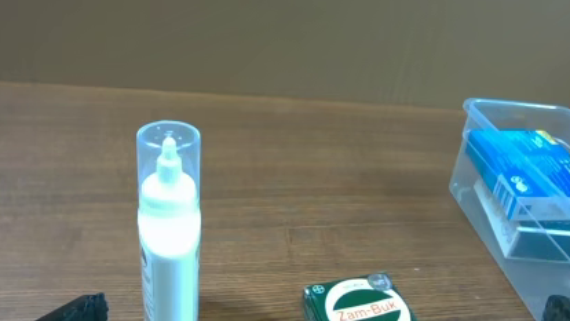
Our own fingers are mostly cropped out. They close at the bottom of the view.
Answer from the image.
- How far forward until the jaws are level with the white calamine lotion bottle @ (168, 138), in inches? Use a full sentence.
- Only counting the approach direction, the white calamine lotion bottle @ (168, 138) is forward of the fingertip plane by 4.6 inches.
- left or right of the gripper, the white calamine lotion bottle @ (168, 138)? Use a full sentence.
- The side of the gripper that the white calamine lotion bottle @ (168, 138) is on is the left.
